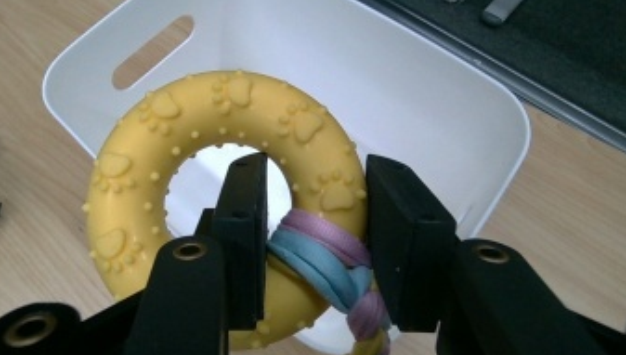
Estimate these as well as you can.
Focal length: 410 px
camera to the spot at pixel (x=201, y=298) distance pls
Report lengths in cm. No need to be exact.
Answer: About 6 centimetres.
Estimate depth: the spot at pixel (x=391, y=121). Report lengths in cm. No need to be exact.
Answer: That's 32 centimetres.
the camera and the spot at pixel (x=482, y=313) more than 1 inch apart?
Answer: Yes.
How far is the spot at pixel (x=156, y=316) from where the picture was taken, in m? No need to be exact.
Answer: Somewhere near 0.05 metres.
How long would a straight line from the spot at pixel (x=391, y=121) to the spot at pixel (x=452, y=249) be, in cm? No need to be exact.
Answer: About 26 centimetres apart.
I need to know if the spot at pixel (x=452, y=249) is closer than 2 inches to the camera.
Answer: No.
